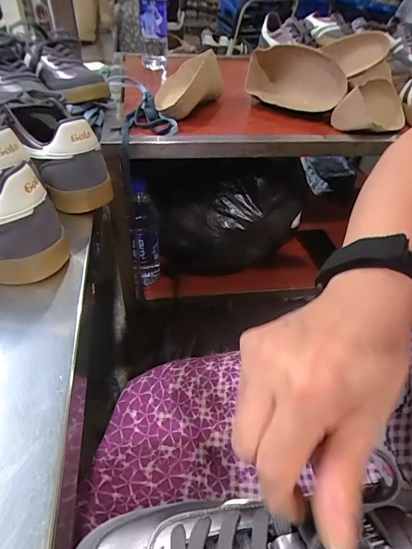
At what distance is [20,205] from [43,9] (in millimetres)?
598

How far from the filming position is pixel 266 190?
2.280 feet

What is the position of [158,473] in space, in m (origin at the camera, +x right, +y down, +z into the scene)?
(-0.051, 0.212, 0.372)

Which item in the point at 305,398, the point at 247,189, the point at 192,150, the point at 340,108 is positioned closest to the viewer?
the point at 305,398

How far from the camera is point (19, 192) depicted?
27.3 cm

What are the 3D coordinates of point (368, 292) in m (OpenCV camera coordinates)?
(0.086, 0.010, 0.186)

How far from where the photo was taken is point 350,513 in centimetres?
13.7

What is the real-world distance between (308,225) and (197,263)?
358mm

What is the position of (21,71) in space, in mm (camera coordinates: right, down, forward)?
(-285, -315, 542)

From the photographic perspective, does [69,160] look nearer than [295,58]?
Yes

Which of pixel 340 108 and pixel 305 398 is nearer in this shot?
pixel 305 398

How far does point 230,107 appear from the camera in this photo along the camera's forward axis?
668 millimetres

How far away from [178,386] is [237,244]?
14.61 inches

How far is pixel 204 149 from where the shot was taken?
517mm

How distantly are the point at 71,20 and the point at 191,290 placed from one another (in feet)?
2.110

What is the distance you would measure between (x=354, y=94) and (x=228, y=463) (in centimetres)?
54.8

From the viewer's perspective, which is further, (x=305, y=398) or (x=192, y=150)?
(x=192, y=150)

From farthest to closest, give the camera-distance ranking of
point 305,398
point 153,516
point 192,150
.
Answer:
point 192,150, point 153,516, point 305,398

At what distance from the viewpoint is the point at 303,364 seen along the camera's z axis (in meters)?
0.150

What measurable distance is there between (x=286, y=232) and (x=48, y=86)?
1.706 feet

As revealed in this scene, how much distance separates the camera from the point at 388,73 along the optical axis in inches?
24.77

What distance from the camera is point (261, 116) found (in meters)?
0.600

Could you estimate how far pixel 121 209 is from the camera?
0.587 meters
